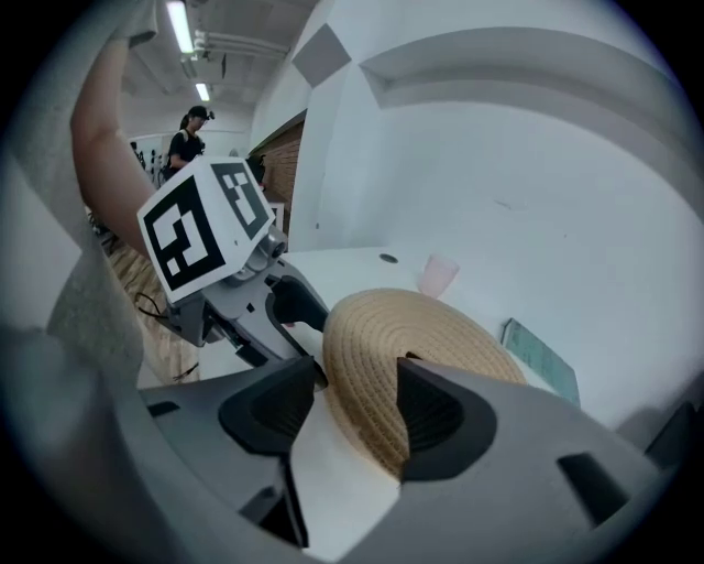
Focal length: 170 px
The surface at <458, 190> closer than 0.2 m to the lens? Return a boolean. False
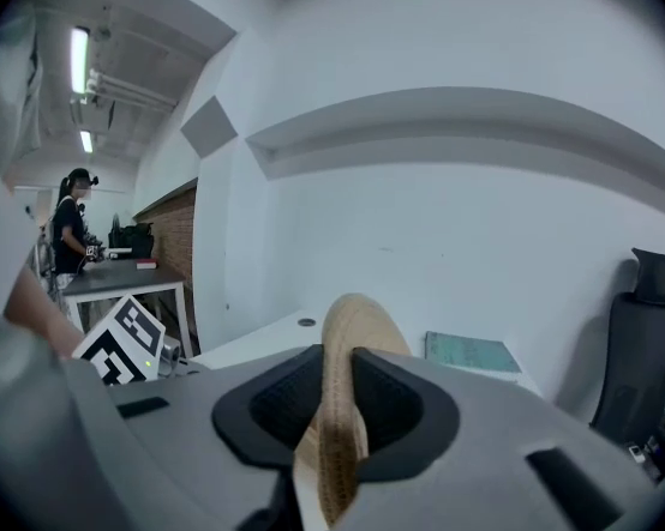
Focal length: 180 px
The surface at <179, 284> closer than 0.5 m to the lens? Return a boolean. False
